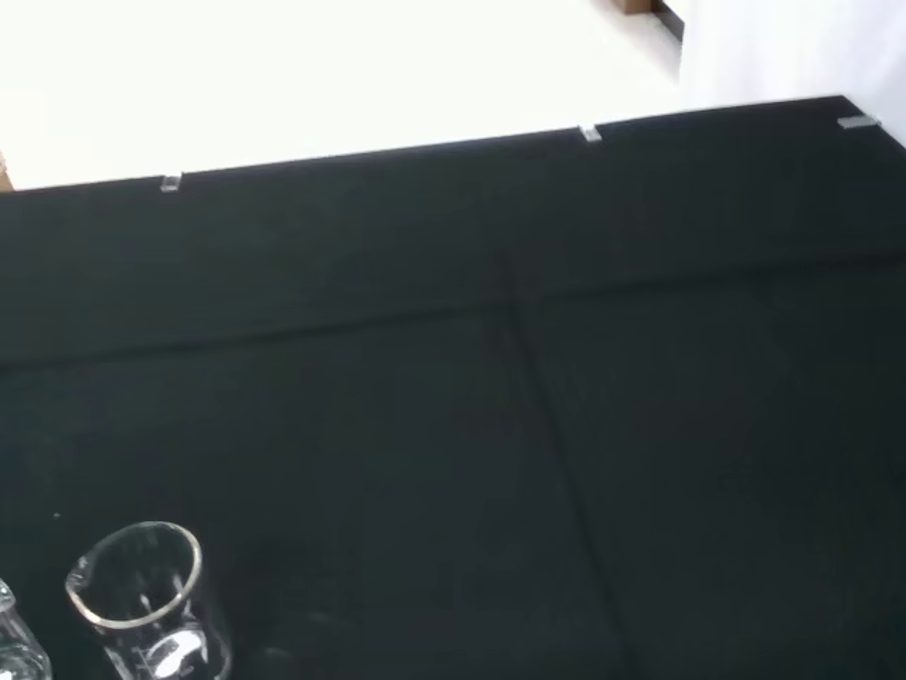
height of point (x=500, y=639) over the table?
~0 mm
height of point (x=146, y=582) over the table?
~61 mm
